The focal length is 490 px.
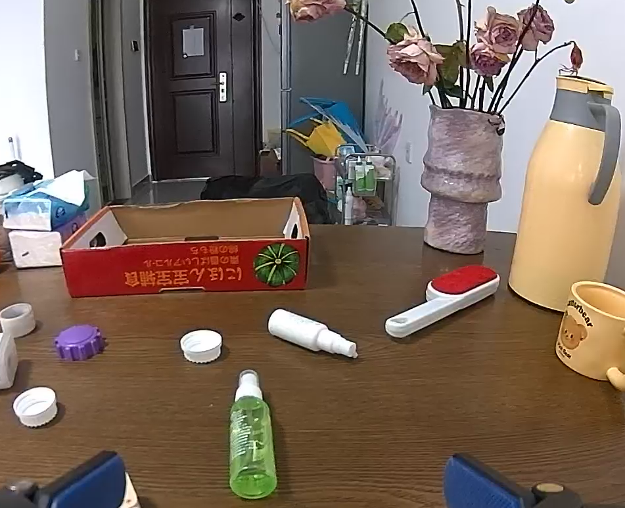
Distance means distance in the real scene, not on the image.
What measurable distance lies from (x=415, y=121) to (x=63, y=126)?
2298 mm

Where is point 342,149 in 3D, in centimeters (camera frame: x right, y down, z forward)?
(16.7, -57.6, 264.0)

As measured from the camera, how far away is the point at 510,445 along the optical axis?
36.5 centimetres

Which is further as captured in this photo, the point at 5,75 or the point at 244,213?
the point at 5,75

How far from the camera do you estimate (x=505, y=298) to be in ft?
2.116

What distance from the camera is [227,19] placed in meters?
4.598

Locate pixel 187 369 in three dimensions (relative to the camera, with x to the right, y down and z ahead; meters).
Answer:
(-0.124, 0.112, 0.463)

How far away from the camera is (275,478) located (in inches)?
11.97

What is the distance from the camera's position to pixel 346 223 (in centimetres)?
243.0

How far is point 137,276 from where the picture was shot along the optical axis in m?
0.612

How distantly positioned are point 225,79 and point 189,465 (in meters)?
4.961

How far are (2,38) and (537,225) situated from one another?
3196mm

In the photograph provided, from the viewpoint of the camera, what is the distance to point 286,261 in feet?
2.051

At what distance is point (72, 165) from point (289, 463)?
3338 millimetres

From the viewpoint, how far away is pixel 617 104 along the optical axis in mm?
694

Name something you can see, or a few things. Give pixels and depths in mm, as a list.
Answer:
- red lint brush (443, 298): 581 mm
- yellow thermos (568, 202): 568 mm
- green spray bottle (252, 442): 322 mm
- white spray bottle (309, 332): 492 mm
- yellow mug (604, 337): 440 mm

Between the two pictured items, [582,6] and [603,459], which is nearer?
[603,459]
